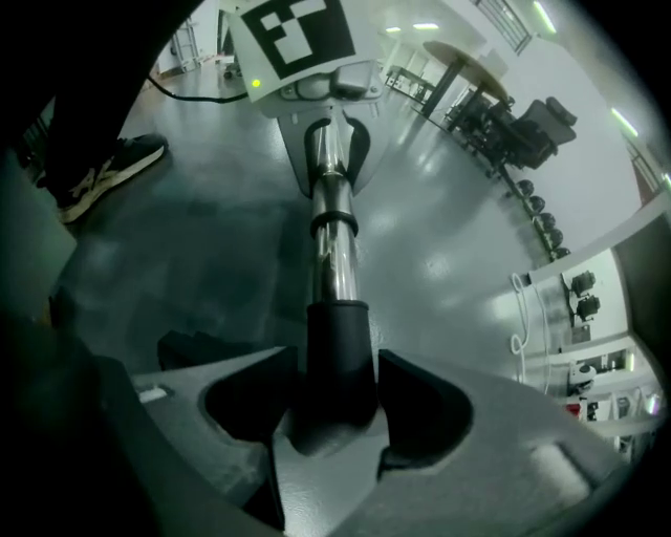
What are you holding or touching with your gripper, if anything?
My gripper jaws are around the black end of a shiny metal tube.
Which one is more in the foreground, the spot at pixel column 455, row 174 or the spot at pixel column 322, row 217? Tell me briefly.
Looks like the spot at pixel column 322, row 217.
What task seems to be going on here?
Handling a metal tube
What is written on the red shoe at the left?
The shoe is dark with a pale sole, not red.
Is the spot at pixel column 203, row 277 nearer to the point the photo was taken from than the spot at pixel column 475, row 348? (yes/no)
yes
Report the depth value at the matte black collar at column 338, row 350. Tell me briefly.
Close to 8.3 cm.
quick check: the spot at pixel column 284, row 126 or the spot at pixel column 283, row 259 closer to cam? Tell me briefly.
the spot at pixel column 284, row 126
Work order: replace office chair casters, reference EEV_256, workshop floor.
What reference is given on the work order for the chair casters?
The reference on the work order is EEV_256.
